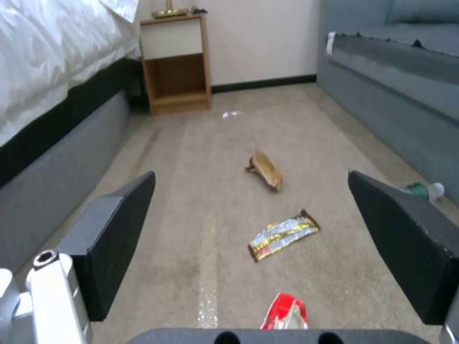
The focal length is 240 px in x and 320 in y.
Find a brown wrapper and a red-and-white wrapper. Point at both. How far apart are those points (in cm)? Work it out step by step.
Brown wrapper: pixel (265, 169), depth ≈ 85.4 cm
Red-and-white wrapper: pixel (285, 312), depth ≈ 44.9 cm
Offset in the image plane ≈ 21.3 cm
Depth offset = 85.4 - 44.9 = 40.5 cm
Distance = √(offset in the image plane² + depth offset²) = √(21.3² + 40.5²) = 45.8 cm
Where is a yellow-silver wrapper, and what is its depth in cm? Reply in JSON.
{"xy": [283, 235], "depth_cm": 65.6}
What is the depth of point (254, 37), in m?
1.73
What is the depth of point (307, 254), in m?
0.60
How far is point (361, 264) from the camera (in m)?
0.57
